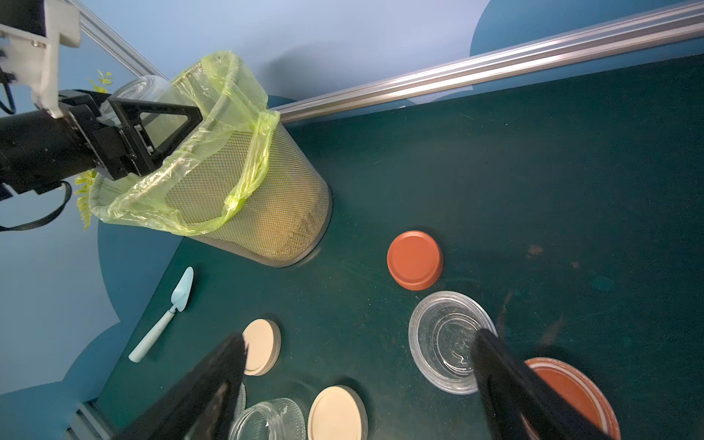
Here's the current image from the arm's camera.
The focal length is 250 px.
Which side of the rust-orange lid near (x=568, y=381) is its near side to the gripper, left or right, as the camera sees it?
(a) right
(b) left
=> b
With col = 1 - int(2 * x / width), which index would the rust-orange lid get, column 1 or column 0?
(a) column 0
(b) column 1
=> a
